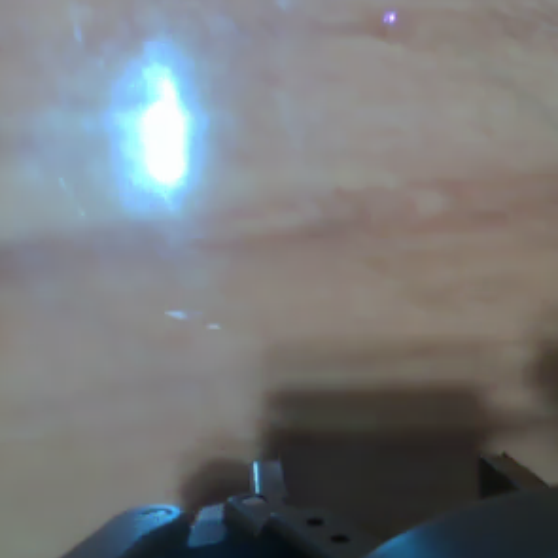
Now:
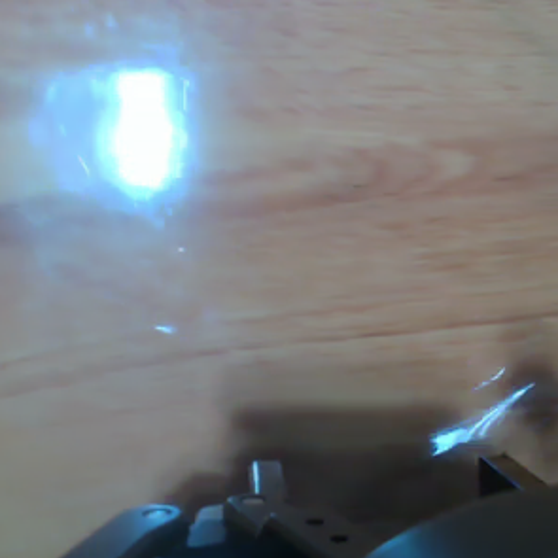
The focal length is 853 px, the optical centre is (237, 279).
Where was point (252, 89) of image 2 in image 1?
[240, 134]
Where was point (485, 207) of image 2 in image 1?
[463, 245]
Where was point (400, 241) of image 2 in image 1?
[381, 277]
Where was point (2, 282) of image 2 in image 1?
[3, 317]
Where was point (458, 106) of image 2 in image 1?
[438, 149]
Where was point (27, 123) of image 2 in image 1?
[27, 167]
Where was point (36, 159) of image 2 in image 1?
[35, 201]
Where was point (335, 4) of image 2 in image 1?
[319, 52]
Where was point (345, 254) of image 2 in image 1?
[328, 290]
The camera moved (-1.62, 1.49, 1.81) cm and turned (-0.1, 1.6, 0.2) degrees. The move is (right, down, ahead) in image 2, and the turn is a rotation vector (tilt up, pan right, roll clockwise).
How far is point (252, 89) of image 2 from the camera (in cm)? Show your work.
In image 1: (240, 134)
Lens distortion: small
With the camera's turn undone = (240, 134) rotated by (0.1, -1.6, -0.2) degrees = (216, 132)
Shift in y = 132 − 89 = 43 px
Pixels from centre = 132 − 279 = -147 px
Depth = (focal length × move down − pixels from centre × move ahead) ÷ shift = (853 × 1.49 − (-147) × 1.81) ÷ 43 = (1270.97 − (-266.07)) ÷ 43 = 1537.04 ÷ 43 = 35.7 cm
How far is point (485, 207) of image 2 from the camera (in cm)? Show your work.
In image 1: (463, 245)
Lens distortion: small
With the camera's turn undone = (463, 245) rotated by (0.1, -1.6, -0.2) degrees = (438, 243)
Shift in x = 438 − 485 = -47 px
Pixels from centre = 438 − 237 = 201 px
Depth = (focal length × move right − pixels from centre × move ahead) ÷ shift = (853 × (-1.62) − 201 × 1.81) ÷ (-47) = (-1381.86 − 363.81) ÷ (-47) = -1745.67 ÷ (-47) = 37.1 cm
